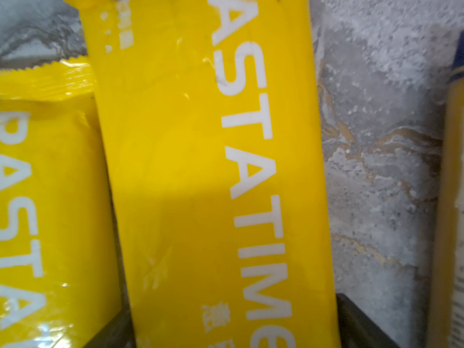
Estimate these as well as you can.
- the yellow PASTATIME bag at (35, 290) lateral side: Left.
